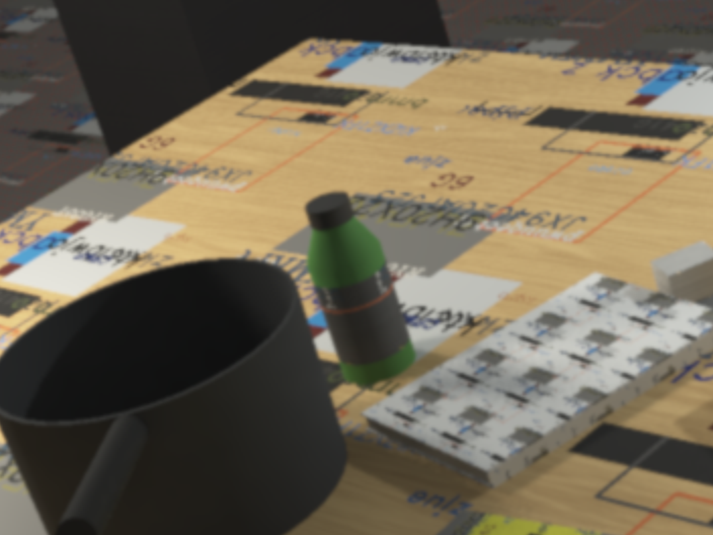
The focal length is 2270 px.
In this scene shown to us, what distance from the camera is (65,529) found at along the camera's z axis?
113.5 cm

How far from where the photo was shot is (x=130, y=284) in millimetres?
1475

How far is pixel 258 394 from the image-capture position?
52.05 inches

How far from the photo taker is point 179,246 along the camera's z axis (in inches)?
71.33

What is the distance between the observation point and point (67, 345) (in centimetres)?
146.7

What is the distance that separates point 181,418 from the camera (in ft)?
4.265

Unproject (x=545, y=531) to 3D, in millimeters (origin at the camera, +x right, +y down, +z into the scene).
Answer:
(104, 146, 1246)

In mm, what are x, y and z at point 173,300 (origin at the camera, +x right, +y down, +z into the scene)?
(-119, 22, 1481)

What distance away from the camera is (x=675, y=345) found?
1.396 meters

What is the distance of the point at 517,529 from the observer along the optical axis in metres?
1.257

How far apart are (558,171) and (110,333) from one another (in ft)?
1.358

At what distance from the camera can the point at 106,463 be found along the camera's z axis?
1.213 metres

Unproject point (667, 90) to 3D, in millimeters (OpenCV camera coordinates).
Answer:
(247, -141, 1808)

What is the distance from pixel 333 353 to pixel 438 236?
0.555 ft
